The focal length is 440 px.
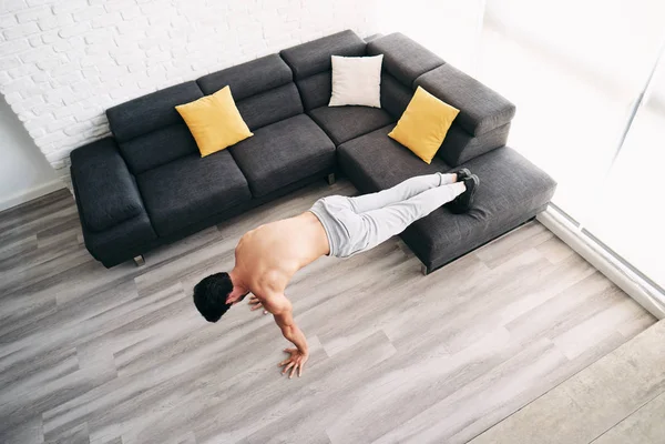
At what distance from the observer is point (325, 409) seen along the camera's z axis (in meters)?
2.54

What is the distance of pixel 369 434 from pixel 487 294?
3.91ft

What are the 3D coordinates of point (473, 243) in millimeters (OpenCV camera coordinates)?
(968, 148, 3010)

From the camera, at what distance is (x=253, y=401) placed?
2609 mm

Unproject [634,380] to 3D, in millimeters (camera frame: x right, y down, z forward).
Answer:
(1548, 809, 2252)

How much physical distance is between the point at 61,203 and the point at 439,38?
381 cm

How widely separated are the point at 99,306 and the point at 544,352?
301cm

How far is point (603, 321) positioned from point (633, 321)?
0.18 meters

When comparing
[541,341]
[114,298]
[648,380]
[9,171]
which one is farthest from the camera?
[9,171]

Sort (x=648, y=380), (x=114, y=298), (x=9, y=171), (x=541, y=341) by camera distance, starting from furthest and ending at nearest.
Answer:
1. (x=9, y=171)
2. (x=114, y=298)
3. (x=541, y=341)
4. (x=648, y=380)

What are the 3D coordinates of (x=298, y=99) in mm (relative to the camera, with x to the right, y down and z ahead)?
(-294, -1066, 3824)

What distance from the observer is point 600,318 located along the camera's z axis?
2.76 metres

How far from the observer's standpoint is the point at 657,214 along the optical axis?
8.66 ft

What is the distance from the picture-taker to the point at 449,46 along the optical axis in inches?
160

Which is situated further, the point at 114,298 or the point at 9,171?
the point at 9,171

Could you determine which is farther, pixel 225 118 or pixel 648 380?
pixel 225 118

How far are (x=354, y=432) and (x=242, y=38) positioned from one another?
3.15m

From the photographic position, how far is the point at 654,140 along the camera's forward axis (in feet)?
8.16

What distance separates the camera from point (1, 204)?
3.96 metres

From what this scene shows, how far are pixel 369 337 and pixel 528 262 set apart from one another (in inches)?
49.5

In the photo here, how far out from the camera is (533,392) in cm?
249

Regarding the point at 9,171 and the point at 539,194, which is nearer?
the point at 539,194

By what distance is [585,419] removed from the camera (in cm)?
215
